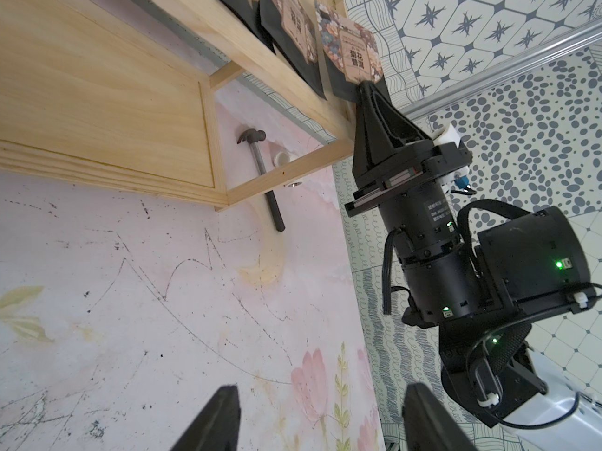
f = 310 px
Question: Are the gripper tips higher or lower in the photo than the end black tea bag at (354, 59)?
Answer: Lower

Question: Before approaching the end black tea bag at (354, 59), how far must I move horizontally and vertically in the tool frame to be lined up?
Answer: Right 2.9 centimetres and up 8.6 centimetres

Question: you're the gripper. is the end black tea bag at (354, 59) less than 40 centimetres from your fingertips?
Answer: Yes

